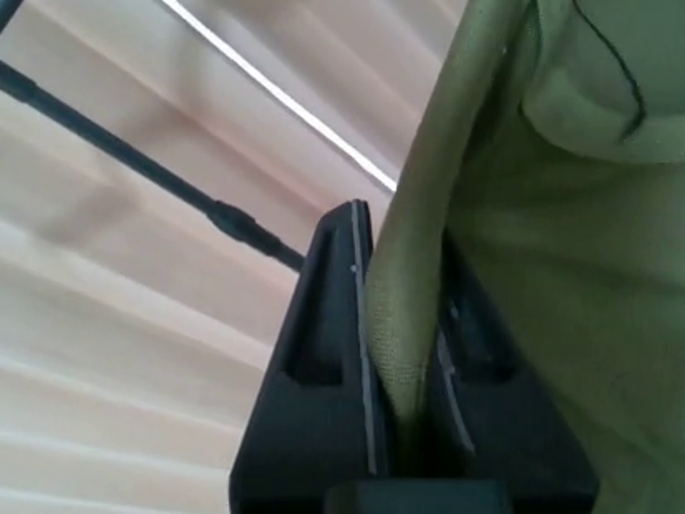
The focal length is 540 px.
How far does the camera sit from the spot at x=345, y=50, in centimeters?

78 centimeters

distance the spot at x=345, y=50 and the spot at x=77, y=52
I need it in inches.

14 inches

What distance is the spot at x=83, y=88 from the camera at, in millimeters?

698 millimeters

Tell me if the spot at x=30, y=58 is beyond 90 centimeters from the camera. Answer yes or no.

no

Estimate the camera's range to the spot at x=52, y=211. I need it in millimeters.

776 millimeters

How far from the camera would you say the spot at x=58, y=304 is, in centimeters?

88 centimeters

